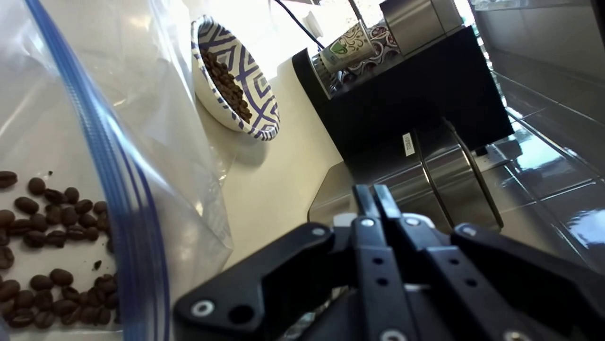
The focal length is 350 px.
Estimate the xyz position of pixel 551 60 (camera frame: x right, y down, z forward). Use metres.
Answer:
(0.845, -0.382, 1.189)

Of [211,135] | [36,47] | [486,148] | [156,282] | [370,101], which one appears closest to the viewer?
[156,282]

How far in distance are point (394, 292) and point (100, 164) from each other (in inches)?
4.60

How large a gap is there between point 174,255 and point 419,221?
99mm

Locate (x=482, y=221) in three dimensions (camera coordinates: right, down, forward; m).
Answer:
(0.208, 0.058, 0.408)

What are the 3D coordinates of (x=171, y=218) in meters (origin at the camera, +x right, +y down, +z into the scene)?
(-0.057, 0.020, 0.149)

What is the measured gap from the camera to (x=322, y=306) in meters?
0.119

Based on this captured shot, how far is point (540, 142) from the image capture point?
86.2 cm

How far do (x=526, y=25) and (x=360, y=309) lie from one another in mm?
1529

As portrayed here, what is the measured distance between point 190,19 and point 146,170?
1.097 feet

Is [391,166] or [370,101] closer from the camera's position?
[391,166]

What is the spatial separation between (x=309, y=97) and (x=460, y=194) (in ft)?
1.346

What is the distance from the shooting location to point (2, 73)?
19.3cm

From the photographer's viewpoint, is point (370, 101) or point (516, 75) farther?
point (516, 75)

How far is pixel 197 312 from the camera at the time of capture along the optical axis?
83 millimetres

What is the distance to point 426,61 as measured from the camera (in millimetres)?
658

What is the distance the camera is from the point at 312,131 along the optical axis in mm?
655

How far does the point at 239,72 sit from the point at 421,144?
267 mm

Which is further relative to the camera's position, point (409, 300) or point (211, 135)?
point (211, 135)

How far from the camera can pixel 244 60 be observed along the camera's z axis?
440 mm

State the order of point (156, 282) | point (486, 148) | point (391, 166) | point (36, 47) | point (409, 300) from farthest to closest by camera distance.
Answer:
point (486, 148)
point (391, 166)
point (36, 47)
point (156, 282)
point (409, 300)

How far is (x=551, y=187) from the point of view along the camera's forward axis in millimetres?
694

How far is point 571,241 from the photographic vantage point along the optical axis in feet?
1.869
